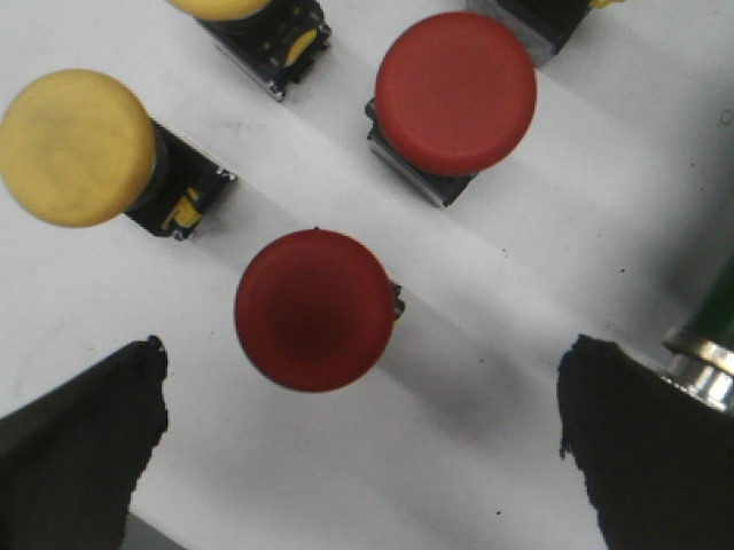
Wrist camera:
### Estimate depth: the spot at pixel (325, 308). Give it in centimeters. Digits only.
13.3

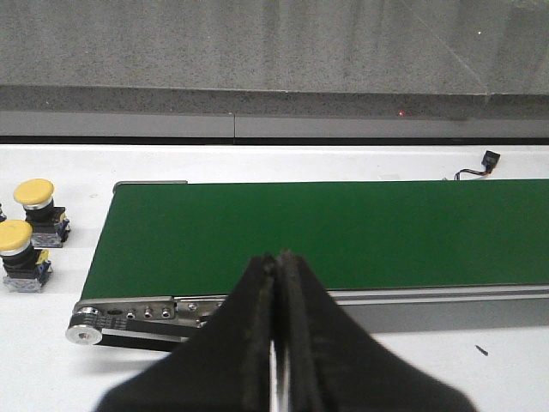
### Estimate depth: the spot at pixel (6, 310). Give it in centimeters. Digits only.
41.4

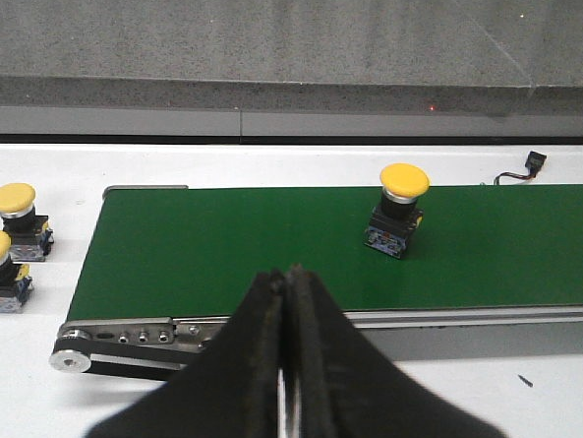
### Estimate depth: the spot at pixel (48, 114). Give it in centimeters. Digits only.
59.9

